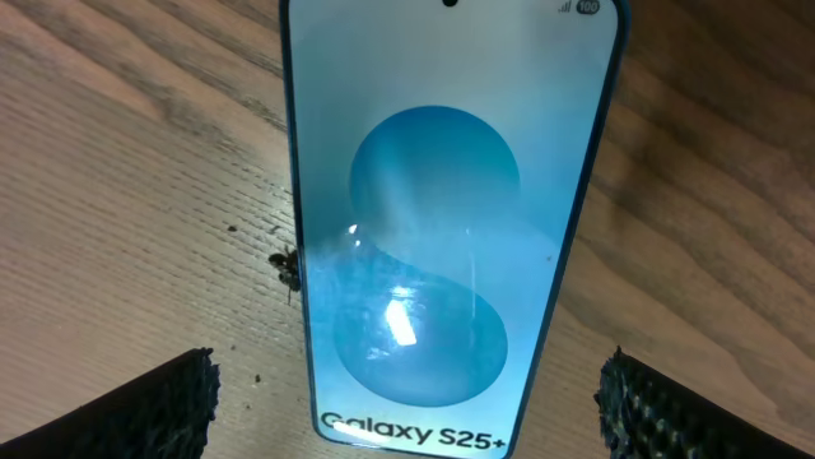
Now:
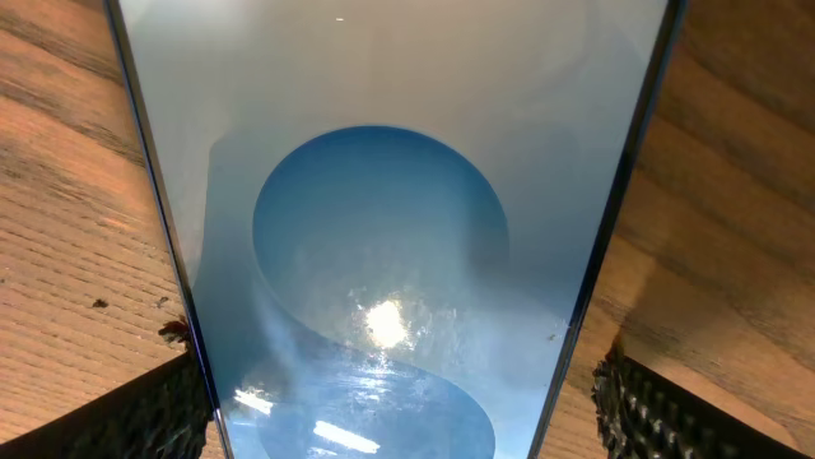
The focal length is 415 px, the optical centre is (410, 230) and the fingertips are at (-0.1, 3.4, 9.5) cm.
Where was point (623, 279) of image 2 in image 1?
[602, 224]
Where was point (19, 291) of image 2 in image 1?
[180, 217]
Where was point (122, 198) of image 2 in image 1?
[262, 151]
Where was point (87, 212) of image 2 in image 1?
[237, 160]
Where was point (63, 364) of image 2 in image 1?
[196, 275]
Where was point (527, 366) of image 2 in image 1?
[529, 282]
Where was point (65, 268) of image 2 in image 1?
[213, 201]
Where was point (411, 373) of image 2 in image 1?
[447, 285]
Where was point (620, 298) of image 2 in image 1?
[603, 240]
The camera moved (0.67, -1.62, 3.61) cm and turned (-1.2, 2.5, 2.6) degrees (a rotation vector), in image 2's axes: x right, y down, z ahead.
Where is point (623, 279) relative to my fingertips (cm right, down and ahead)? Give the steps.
In image 1: (602, 224)
Lens distortion: small
Corrected for the turn = (602, 224) rotated by (1.2, -2.5, -2.6) degrees = (580, 207)
Parallax in y = 207 - 279 = -72 px
Pixels from centre = 207 - 230 = -23 px
Depth = (focal length * move down - pixels from centre * move ahead) / parallax = (415 * (-1.62) - (-23) * 3.61) / (-72) = (-672.3 - (-83.03)) / (-72) = -589.27 / (-72) = 8.2 cm
Right of the camera = (x - centre x) * depth / focal length = (623 - 410) * 8.2 / 415 = 4.2 cm
Down from the camera = (y - centre y) * depth / focal length = (279 - 230) * 8.2 / 415 = 1.0 cm
Offset = (right, down, depth) - fingertips = (4.2, 1.0, 8.2) - (-0.1, 3.4, 9.5) = (4.3, -2.4, -1.3) cm
Between the fingers? no
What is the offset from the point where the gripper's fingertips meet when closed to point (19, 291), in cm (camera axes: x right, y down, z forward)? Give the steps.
In image 1: (180, 217)
Lens distortion: small
Corrected for the turn = (180, 217) rotated by (1.2, -2.5, -2.6) degrees = (155, 219)
Parallax in x = 155 - 19 = 136 px
Pixels from centre = 155 - 410 = -255 px
Depth = (focal length * move right - pixels from centre * move ahead) / parallax = (415 * 0.67 - (-255) * 3.61) / 136 = (278.05 - (-920.55)) / 136 = 1198.6 / 136 = 8.8 cm
Right of the camera = (x - centre x) * depth / focal length = (19 - 410) * 8.8 / 415 = -8.3 cm
Down from the camera = (y - centre y) * depth / focal length = (291 - 230) * 8.8 / 415 = 1.3 cm
Offset = (right, down, depth) - fingertips = (-8.3, 1.3, 8.8) - (-0.1, 3.4, 9.5) = (-8.2, -2.1, -0.7) cm
Between the fingers? no
